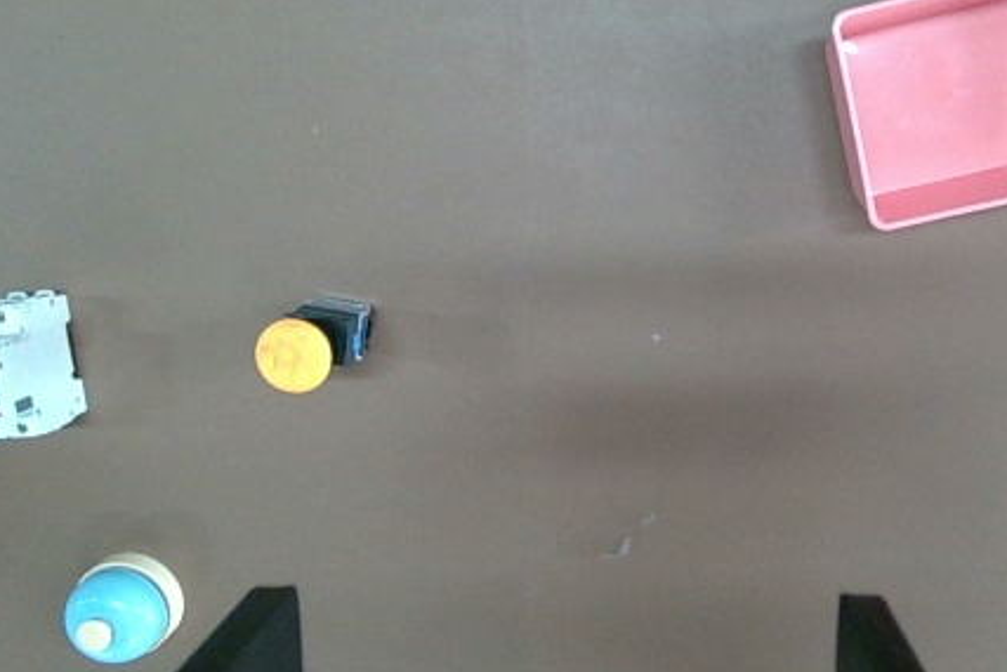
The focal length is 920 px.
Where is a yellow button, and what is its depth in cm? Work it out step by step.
Location: (293, 352)
Endpoints: (255, 356), (331, 356)
Span in pixels = 331 - 255 = 76 px
Real span ≈ 3.9 cm
Distance from the camera = focal length · real span / span in pixels = 920 · 3.9 / 76 = 47.2 cm
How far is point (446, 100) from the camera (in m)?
0.52
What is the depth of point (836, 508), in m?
0.55
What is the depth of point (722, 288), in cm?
53.2
